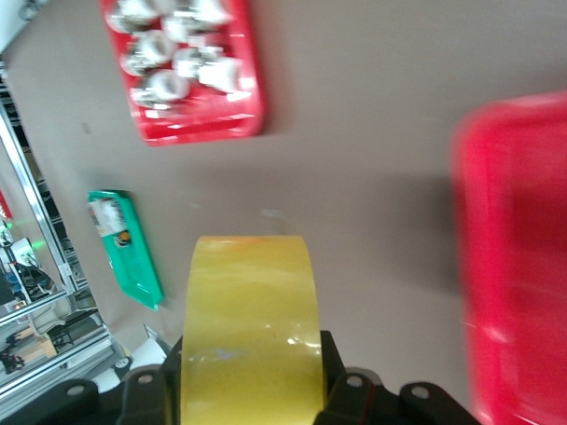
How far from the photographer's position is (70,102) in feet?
3.109

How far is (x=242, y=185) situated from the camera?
544 mm

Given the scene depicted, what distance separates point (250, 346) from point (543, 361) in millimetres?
329

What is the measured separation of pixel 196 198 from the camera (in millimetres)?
656

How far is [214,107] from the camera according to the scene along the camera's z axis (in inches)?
20.38

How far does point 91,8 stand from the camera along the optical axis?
691 mm

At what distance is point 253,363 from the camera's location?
120 millimetres

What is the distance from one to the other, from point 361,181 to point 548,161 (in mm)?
170

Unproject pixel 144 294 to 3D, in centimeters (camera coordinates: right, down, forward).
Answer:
(-39.4, 23.1, 101.4)

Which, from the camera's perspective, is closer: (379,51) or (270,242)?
(270,242)

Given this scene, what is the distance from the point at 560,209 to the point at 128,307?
4.193 ft

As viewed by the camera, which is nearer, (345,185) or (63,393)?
(63,393)

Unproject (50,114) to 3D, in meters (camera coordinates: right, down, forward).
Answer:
(-0.715, -0.303, 1.106)

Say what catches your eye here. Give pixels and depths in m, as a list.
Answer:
- tape (250, 310): 0.127 m
- red tray (530, 273): 0.303 m

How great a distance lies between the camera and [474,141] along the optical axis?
27.3 cm

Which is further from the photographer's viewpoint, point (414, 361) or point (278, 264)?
point (414, 361)

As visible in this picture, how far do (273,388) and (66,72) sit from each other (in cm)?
102.5

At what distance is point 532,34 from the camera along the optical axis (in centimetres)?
25.0
